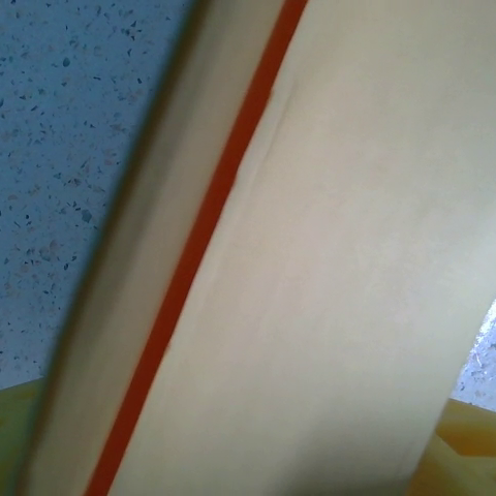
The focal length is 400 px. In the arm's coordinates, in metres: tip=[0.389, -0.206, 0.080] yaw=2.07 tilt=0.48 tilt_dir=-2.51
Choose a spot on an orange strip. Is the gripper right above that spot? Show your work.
Orange strip: at (259, 88)
Where the gripper would land: (218, 395)
Gap right in the picture ≈ 0.008 m
Gap up in the picture ≈ 0.054 m
Picture right, in the arm's axes = (cos(yaw), sin(yaw)) = (cos(2.07), sin(2.07)) = (-0.479, 0.878)
Picture up, in the arm's axes = (-sin(yaw), cos(yaw)) = (-0.878, -0.479)
Move = gap right · picture right + gap up · picture up = 0.008 · (-0.479, 0.878) + 0.054 · (-0.878, -0.479) = (-0.051, -0.019) m
Target = tip + move = (0.389, -0.206) + (-0.051, -0.019) = (0.338, -0.225) m
Length of the move = √((-0.051)² + (-0.019)²) = 0.054 m
Lined up (within 0.02 m)? 0.054 ≥ 0.02, so no
